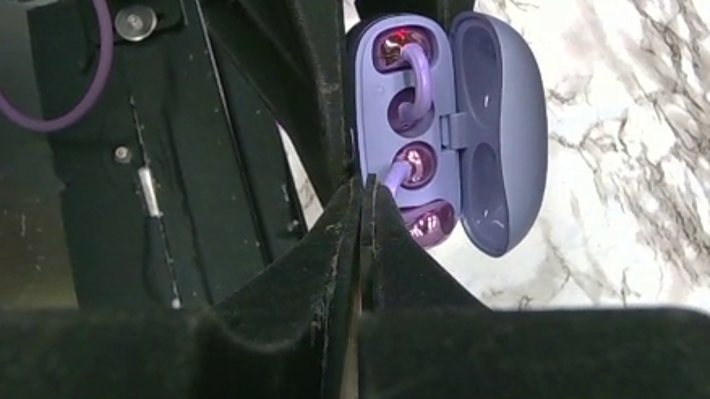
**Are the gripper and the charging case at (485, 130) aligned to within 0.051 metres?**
yes

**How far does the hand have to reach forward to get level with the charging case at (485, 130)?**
0.018 metres

